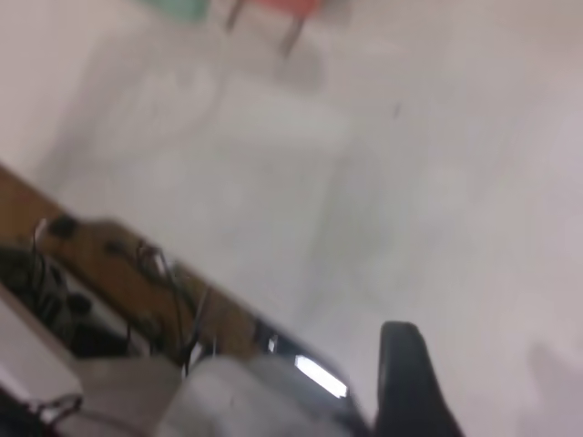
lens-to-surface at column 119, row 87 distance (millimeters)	690
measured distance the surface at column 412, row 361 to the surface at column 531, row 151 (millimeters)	409
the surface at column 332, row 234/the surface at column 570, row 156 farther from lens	surface at column 332, row 234
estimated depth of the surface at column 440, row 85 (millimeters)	507
